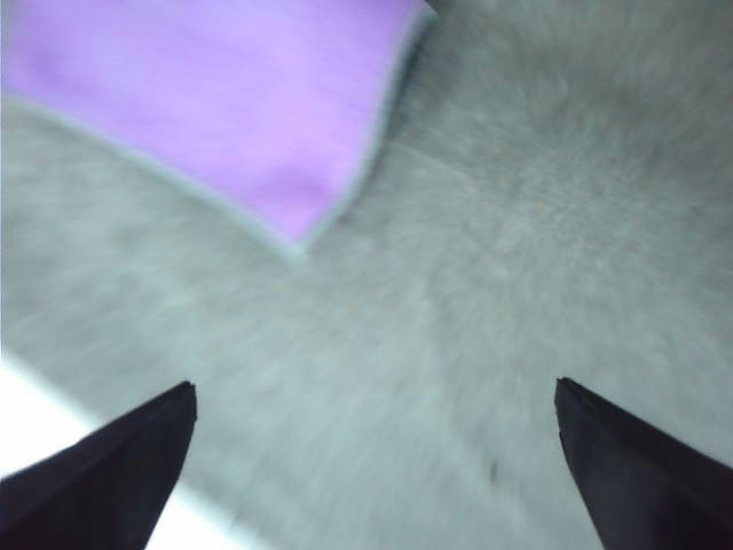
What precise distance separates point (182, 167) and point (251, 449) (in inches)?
6.14

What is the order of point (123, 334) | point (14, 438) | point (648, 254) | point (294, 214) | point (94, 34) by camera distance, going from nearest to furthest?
point (648, 254) < point (294, 214) < point (94, 34) < point (123, 334) < point (14, 438)

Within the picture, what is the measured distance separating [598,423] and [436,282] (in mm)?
134

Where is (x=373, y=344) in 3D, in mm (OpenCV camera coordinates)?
(-1, 34, 249)

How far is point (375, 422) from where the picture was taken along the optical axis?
25.7 cm

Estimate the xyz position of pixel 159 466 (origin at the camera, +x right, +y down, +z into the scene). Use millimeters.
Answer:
(-43, 38, 103)

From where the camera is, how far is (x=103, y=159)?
284mm

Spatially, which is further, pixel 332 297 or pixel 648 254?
pixel 332 297

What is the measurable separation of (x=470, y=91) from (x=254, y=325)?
15.6 cm

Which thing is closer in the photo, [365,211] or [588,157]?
[588,157]

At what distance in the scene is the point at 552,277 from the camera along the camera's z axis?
0.705 ft

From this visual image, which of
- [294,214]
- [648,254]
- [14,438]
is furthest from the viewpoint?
[14,438]

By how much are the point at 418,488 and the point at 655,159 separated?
18.0 centimetres

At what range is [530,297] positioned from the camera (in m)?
0.219

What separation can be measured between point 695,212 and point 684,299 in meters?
0.033

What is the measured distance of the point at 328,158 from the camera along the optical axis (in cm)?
22.9

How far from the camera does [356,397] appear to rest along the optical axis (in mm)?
258

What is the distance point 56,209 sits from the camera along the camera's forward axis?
0.303 meters

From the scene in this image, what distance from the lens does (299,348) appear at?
26.5cm

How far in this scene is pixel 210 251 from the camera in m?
0.273

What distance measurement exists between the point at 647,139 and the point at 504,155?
0.052 metres

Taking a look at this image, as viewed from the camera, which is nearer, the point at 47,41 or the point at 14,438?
the point at 47,41

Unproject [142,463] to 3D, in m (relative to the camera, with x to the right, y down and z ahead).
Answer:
(-0.043, 0.035, 0.096)
